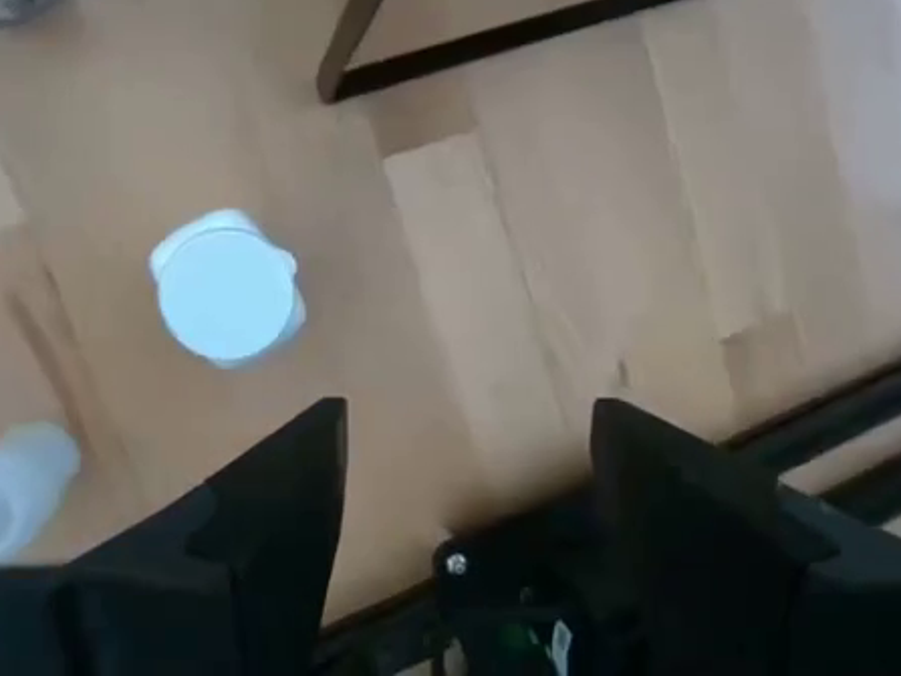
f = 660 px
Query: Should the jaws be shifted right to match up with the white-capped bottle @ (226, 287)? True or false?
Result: False.
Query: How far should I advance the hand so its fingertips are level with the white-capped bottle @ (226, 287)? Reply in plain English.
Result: Something like 0.087 metres.
